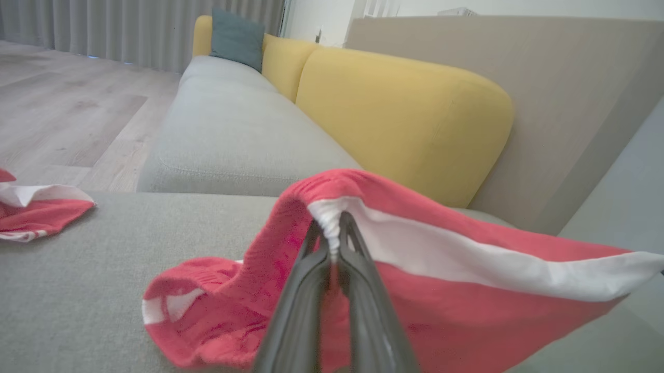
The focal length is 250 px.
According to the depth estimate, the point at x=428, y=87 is 25.6 in from the camera.
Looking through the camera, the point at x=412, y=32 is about 44.7 in away.
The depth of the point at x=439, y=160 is 25.9 in.
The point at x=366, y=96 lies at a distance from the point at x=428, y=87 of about 10.2 in.
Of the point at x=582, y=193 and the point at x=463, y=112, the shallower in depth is the point at x=463, y=112.
